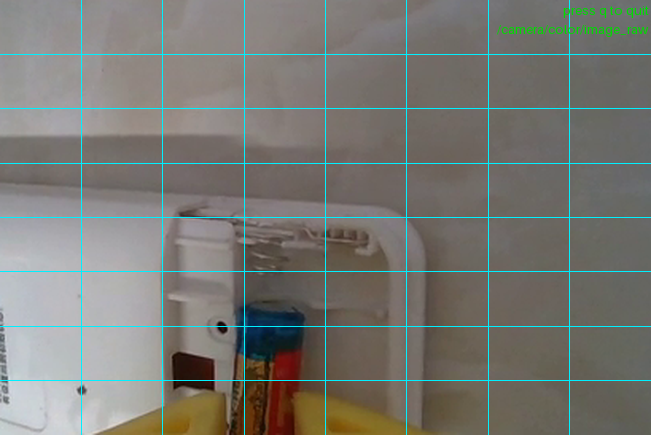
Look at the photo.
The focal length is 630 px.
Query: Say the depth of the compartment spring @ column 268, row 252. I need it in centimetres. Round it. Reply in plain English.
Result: Close to 11 centimetres.
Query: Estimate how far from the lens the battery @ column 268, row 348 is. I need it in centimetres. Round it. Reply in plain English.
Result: Depth: 9 centimetres.
